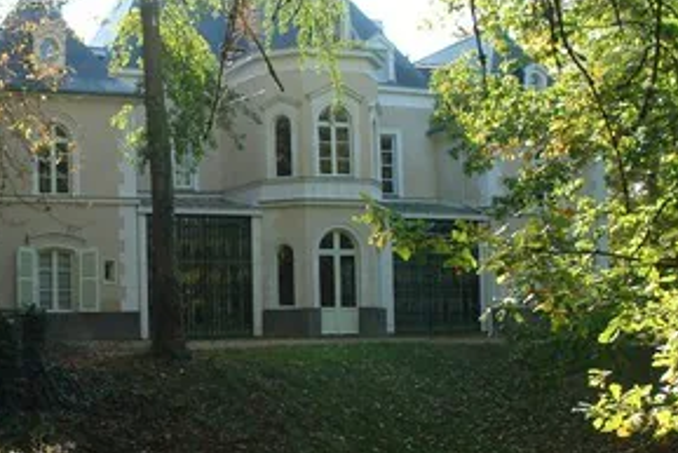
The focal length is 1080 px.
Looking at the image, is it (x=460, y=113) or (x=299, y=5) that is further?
(x=460, y=113)

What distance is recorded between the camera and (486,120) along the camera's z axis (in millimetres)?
17036

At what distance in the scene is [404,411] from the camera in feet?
68.9

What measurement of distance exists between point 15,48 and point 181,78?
5.07 meters

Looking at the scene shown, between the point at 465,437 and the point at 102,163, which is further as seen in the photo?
the point at 102,163

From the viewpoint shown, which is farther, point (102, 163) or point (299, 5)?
point (102, 163)

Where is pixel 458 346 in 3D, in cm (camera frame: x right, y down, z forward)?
(284, 293, 2683)

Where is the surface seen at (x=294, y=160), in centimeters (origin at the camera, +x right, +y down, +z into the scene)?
(-136, -192, 3211)

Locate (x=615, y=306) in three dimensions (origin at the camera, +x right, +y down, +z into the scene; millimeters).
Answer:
(2325, 699, 9673)

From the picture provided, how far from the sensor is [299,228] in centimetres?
3173

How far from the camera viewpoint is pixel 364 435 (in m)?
19.4

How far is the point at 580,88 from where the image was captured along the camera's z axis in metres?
12.9

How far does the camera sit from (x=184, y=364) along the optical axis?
20.6 meters

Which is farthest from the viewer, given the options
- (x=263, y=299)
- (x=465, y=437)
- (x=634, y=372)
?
(x=263, y=299)

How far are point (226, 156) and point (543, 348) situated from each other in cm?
1743

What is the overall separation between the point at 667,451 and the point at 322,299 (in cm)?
1370

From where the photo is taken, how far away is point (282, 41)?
32.4 m

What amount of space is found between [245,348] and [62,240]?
7.51 meters

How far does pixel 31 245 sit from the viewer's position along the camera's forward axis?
2798cm

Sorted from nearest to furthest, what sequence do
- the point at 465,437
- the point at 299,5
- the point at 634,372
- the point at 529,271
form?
the point at 299,5 < the point at 529,271 < the point at 465,437 < the point at 634,372

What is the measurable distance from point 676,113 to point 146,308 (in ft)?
62.2

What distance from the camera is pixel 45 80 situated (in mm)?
19972

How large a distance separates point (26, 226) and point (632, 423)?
22.4 metres
